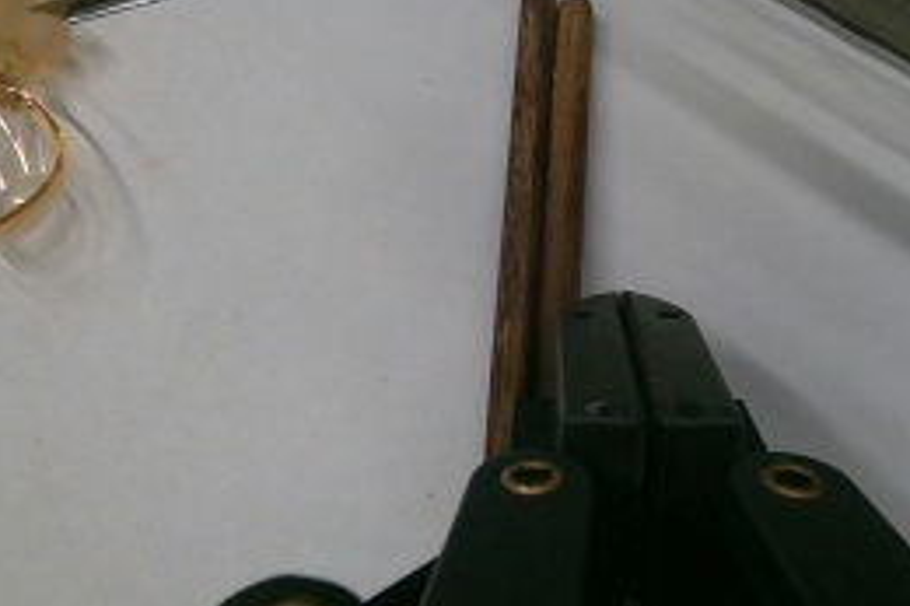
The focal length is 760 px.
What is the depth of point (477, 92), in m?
0.143
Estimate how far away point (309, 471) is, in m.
0.117
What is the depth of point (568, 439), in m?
0.074
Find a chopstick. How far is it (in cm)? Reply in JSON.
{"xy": [540, 267], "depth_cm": 12.1}
